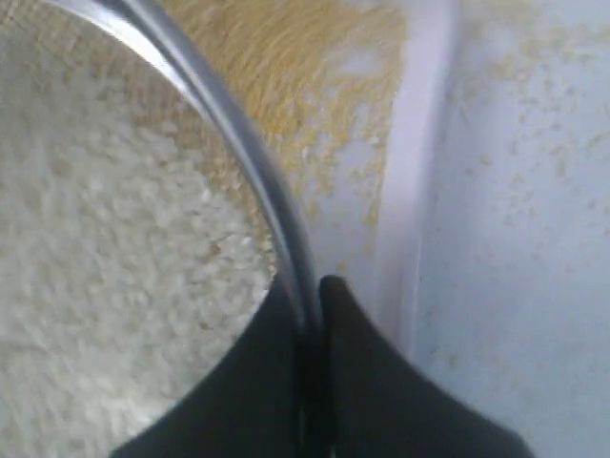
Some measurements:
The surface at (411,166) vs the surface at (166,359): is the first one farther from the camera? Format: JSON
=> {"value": true}
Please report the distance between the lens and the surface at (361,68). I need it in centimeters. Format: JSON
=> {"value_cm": 20.0}
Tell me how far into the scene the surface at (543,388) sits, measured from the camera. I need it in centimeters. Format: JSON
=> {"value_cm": 21.4}
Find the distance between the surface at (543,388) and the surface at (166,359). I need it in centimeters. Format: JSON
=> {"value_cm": 16.9}
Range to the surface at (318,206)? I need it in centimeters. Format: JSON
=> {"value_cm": 20.7}
